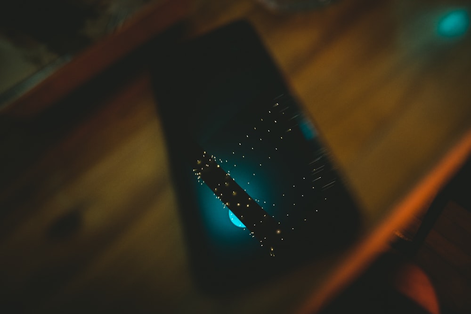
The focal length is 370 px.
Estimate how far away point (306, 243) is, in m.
0.183
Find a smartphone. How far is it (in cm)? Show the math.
Location: (247, 162)
Edges: (199, 37), (286, 271)
Span in the image = sqrt((286 - 199)^2 + (271 - 37)^2) = 250 px
Physical span ≈ 13.5 cm
Depth = focal length * physical span / span in the image = 370 * 13.5 / 250 = 20.0 cm
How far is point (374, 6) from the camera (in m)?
0.237
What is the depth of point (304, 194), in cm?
19.2
